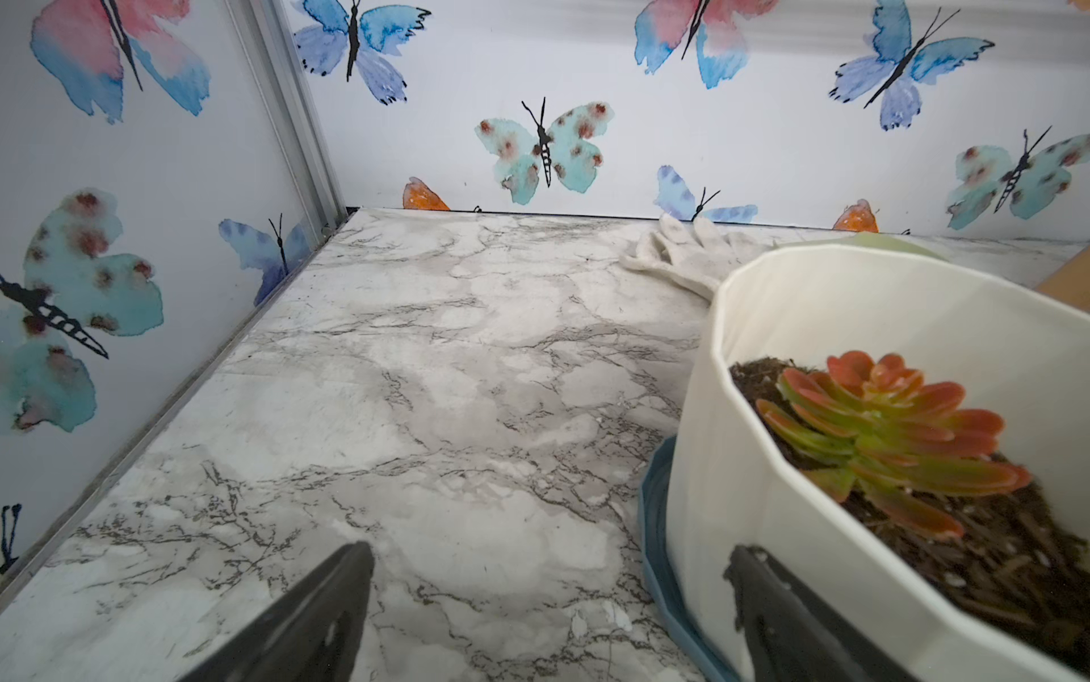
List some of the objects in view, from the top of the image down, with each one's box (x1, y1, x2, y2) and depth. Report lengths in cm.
white fabric glove: [620, 214, 772, 301]; 36.0 cm
white plant pot: [667, 245, 1090, 682]; 14.6 cm
green and red succulent: [756, 351, 1033, 540]; 11.5 cm
blue plastic saucer: [639, 436, 740, 682]; 17.3 cm

